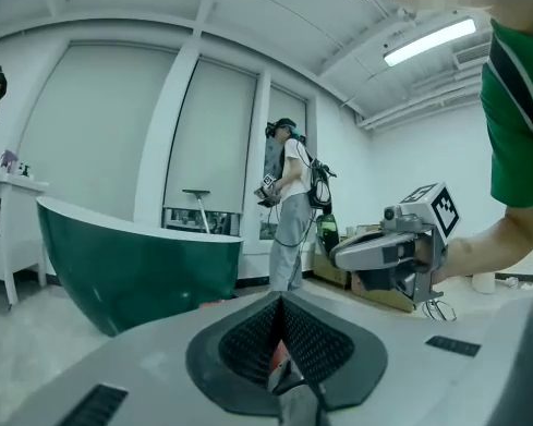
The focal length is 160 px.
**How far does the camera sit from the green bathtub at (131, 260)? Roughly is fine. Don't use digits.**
Fifty-nine centimetres

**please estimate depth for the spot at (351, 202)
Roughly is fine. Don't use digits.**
Two hundred thirty-one centimetres

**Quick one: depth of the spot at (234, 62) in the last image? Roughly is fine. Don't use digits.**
One hundred sixty-three centimetres

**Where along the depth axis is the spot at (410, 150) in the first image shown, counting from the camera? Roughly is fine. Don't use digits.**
Two hundred eight centimetres

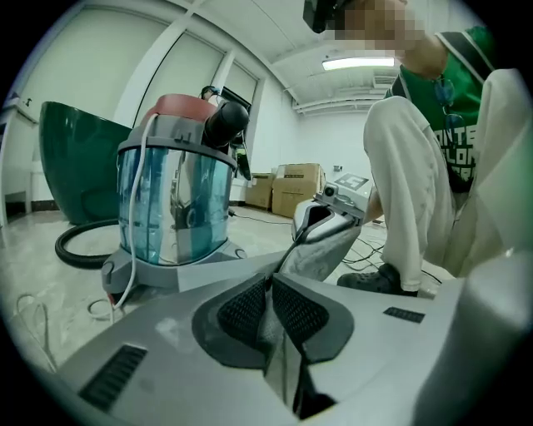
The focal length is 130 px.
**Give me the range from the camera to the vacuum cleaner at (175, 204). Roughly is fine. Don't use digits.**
Twenty centimetres

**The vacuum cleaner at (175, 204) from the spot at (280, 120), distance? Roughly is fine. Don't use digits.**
Two hundred ninety-one centimetres

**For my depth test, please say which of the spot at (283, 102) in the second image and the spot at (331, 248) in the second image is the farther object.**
The spot at (283, 102) in the second image

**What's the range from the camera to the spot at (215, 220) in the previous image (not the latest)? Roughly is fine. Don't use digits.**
One hundred sixty-four centimetres

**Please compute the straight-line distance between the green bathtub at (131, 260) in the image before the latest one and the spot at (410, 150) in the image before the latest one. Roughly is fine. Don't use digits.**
Three hundred fifty-three centimetres

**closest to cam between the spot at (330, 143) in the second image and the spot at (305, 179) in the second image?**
The spot at (305, 179) in the second image

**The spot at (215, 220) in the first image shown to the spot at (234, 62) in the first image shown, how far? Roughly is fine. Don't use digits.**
One hundred ninety-seven centimetres

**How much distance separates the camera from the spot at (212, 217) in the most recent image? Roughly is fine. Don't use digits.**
Twenty-seven centimetres

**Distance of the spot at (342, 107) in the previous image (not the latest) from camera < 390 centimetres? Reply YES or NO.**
YES

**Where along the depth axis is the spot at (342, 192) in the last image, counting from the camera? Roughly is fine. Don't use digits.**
Twenty-two centimetres

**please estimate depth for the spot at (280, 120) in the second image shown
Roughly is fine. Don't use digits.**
Two hundred thirty-three centimetres

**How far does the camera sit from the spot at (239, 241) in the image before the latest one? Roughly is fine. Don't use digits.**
One hundred one centimetres

